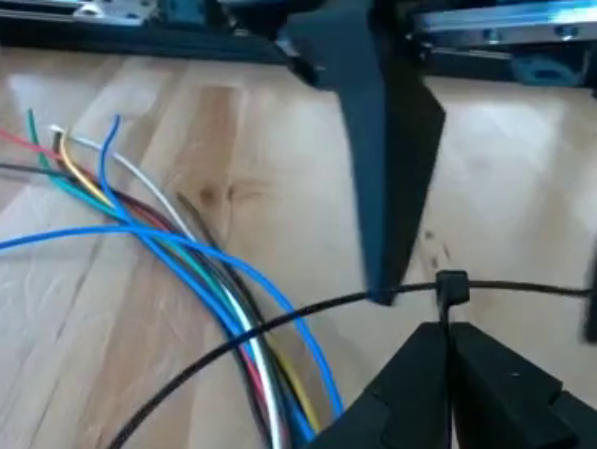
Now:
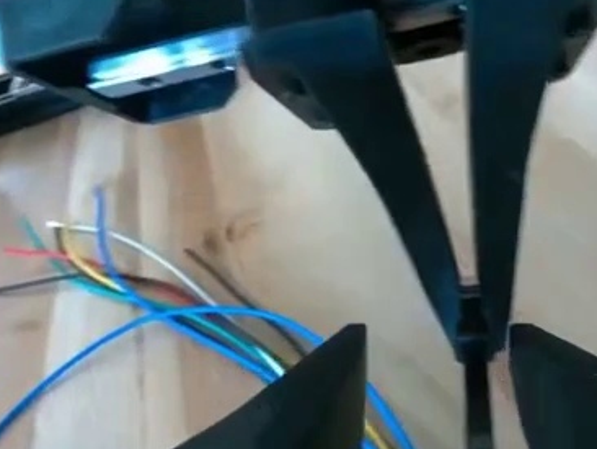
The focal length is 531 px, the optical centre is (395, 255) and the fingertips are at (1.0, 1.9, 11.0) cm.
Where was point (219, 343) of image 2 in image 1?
[186, 273]
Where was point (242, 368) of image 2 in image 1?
[199, 302]
